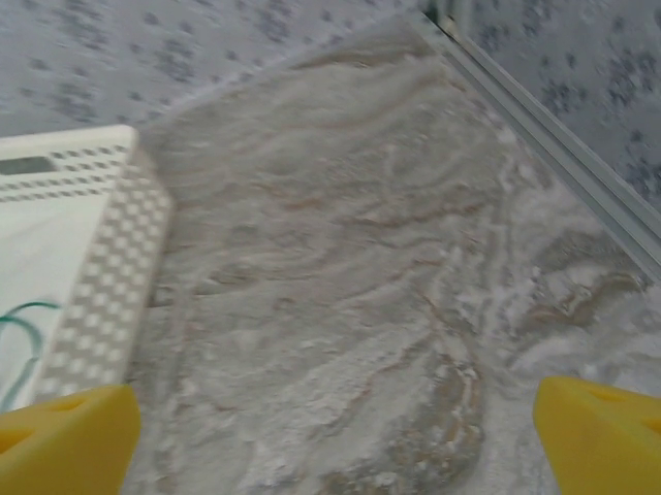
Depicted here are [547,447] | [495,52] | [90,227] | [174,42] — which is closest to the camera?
[547,447]

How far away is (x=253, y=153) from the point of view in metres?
0.385

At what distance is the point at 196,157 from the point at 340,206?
163 millimetres

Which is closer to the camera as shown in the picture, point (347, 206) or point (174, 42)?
point (347, 206)

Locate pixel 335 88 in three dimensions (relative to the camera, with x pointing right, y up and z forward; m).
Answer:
(0.003, 0.164, 0.412)

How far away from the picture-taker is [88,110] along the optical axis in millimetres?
435

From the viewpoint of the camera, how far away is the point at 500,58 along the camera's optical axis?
44.0cm

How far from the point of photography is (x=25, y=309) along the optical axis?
33.5 centimetres

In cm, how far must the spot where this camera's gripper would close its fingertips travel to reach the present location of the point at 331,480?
17.6

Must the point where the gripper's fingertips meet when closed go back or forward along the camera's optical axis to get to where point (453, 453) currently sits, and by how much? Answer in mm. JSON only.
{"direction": "forward", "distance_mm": 139}

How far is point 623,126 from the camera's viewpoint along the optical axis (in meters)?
0.331

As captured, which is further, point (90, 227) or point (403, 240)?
point (90, 227)

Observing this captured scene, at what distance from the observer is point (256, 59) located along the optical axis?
0.461m

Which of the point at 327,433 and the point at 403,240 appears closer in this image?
the point at 327,433

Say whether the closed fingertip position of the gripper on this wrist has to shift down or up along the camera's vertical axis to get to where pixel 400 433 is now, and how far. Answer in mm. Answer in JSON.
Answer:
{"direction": "down", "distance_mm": 77}

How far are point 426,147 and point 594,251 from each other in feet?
0.500

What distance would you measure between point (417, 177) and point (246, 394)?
213 mm

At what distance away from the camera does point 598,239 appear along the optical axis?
0.280 m

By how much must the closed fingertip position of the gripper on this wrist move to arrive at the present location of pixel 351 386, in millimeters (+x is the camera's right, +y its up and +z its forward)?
(12, -55, 168)

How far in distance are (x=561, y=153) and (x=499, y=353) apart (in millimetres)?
191

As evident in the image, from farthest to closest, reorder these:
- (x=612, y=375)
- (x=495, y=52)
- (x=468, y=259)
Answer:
(x=495, y=52), (x=468, y=259), (x=612, y=375)

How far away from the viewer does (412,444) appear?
238mm

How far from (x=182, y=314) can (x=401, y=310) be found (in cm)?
16.7

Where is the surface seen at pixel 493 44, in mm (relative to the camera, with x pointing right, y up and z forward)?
(180, 227, 446)

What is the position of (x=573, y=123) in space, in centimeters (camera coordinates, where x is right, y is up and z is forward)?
(22.9, 11.9, 37.9)

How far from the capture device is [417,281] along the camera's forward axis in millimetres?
290

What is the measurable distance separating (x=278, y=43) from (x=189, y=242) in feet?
0.854
